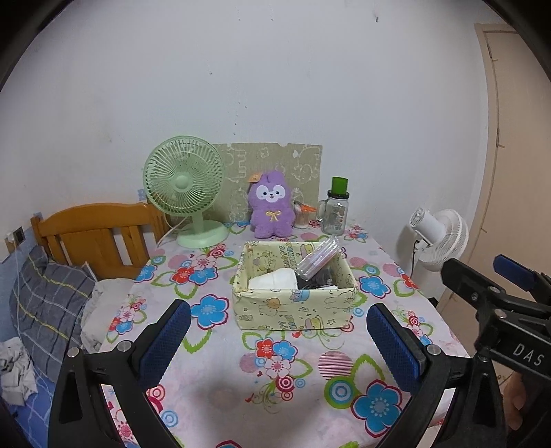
[request] I need to know if the point at [406, 101] is closer than 100 centimetres to the camera.
[reply] Yep
[request] how far is it the point at [395, 324] to the point at [447, 190]
(Unit: centimetres) Digits only.
[reply] 114.0
[request] Give me the direct distance from the point at [357, 128] to the point at [95, 231]. (Unit: centimetres) Digits only.
[reply] 113.6
[request] Which is more close to camera, the point at [447, 190] or the point at [357, 128]?
[reply] point at [357, 128]
[request] From the camera, how far is the point at [395, 324]? (Unit: centimetres) Digits only.
[reply] 8.1
[request] how far away is the point at [281, 63] from the camera in this shot
(Unit: centimetres) Digits only.
[reply] 52.0
